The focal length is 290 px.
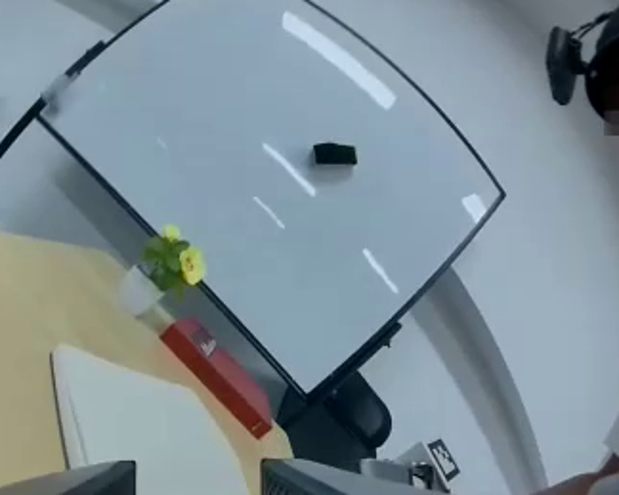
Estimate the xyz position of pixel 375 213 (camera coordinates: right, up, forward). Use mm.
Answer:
(179, 95, 834)

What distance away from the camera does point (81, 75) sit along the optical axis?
71.0cm

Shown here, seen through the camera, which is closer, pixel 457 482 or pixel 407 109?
pixel 457 482

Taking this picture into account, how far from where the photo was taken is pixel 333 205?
80.7 cm

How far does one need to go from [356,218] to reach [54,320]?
0.728 meters

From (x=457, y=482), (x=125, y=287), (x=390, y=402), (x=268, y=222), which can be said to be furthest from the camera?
(x=390, y=402)

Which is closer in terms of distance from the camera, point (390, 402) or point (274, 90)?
point (274, 90)

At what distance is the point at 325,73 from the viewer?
87.3 cm

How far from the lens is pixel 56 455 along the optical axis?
10.4 centimetres

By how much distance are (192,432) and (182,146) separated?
0.723m

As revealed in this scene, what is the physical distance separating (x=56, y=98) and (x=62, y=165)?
1.275 ft

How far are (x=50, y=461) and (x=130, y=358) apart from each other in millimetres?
205

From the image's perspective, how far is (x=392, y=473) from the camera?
250 millimetres

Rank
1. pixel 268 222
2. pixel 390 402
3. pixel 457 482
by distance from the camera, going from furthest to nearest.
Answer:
pixel 390 402, pixel 268 222, pixel 457 482

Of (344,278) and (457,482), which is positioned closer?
(457,482)

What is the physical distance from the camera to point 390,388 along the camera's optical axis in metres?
1.094

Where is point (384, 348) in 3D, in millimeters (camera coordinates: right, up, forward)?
(305, -375, 1106)

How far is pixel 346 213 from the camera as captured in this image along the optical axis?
0.813 m

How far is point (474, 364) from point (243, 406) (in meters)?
1.174

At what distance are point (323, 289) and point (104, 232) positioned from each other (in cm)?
84.7

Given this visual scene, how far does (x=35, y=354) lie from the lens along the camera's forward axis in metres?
0.156

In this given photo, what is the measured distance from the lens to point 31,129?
919 millimetres

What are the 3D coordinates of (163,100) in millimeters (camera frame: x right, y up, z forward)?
(-384, 446, 752)
